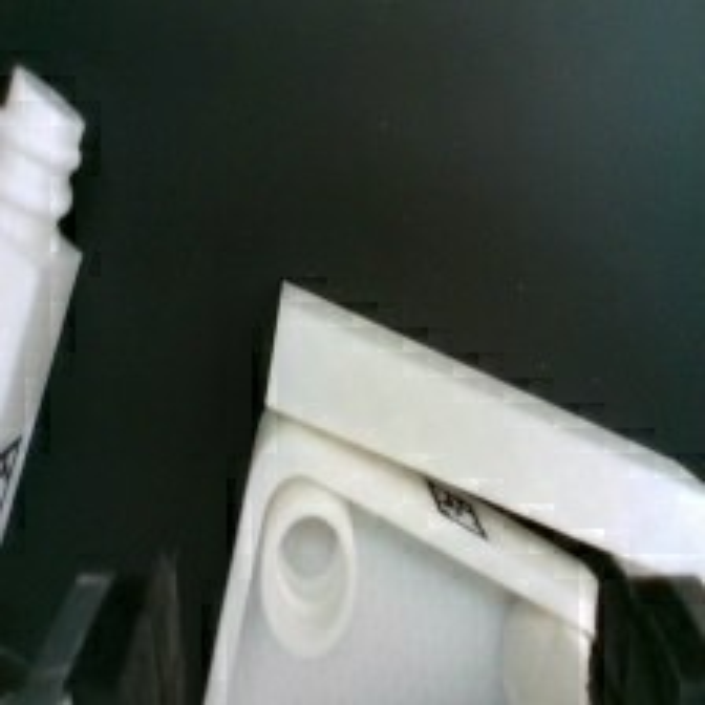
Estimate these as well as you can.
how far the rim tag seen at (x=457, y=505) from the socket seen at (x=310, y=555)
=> About 5.7 cm
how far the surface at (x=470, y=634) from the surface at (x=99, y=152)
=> About 17.6 cm
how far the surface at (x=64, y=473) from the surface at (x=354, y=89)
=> About 13.4 cm
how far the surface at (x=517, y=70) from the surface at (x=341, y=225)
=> About 7.5 cm
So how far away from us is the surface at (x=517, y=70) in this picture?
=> About 18.9 cm
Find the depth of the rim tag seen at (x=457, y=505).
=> About 18.1 cm
